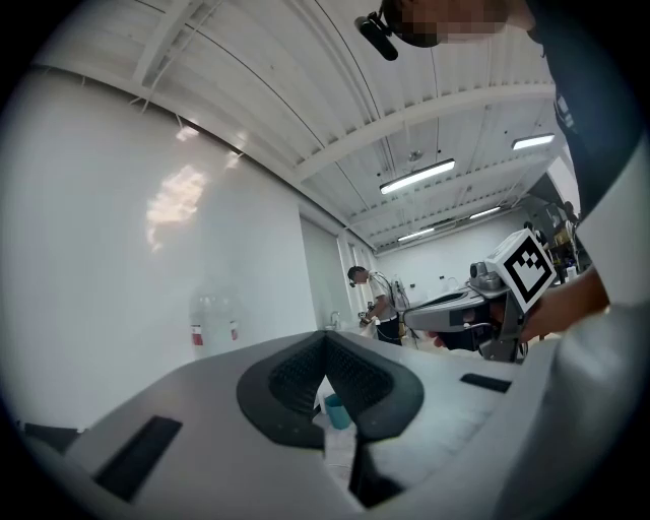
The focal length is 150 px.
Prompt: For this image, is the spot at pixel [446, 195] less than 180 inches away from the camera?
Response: yes

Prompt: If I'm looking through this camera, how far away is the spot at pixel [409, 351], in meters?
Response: about 0.068 meters

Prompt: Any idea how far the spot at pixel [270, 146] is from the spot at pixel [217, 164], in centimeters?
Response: about 69.8 centimeters

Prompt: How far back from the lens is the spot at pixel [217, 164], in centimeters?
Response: about 111.0 centimeters

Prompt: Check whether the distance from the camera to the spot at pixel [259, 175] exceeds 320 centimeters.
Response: no

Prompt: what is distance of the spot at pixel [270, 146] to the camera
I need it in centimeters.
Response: about 152.6 centimeters

